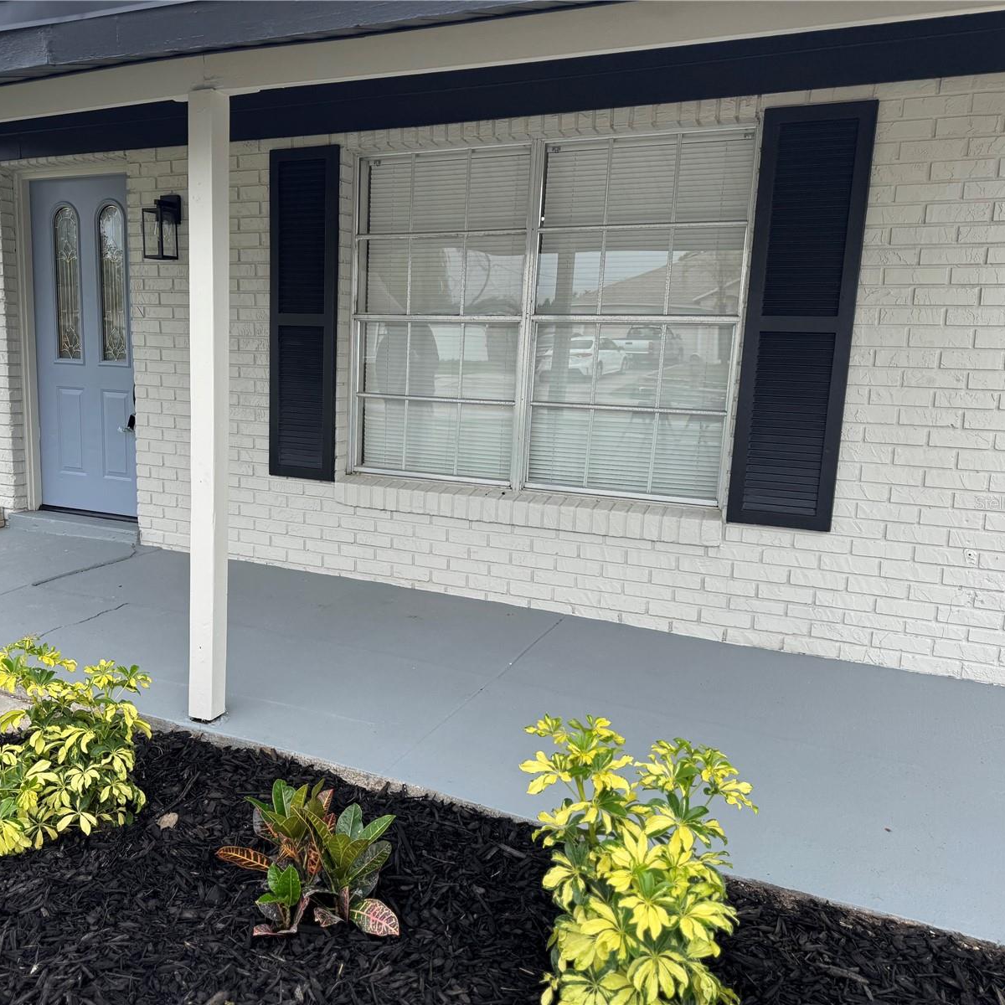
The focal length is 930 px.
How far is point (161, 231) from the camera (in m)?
4.848
